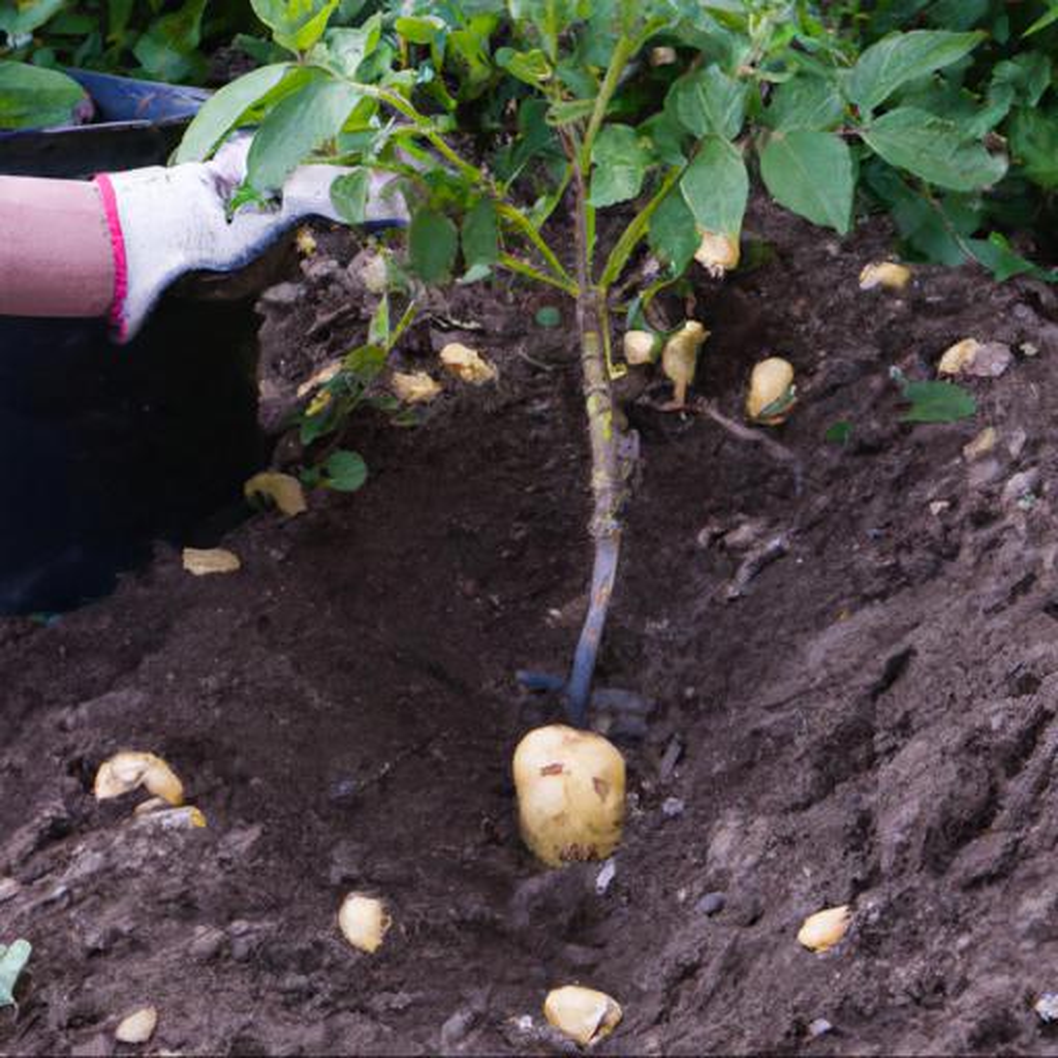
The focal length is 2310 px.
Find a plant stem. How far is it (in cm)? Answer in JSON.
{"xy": [600, 465], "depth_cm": 161.7}
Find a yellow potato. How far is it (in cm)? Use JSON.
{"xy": [569, 794], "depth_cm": 152.5}
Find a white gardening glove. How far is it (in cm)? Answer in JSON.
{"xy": [203, 228], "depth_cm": 160.0}
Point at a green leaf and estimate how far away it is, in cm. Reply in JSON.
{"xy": [932, 149], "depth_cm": 146.1}
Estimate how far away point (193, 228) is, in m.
1.595
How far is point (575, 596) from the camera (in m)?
1.781
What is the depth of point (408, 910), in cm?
145.9
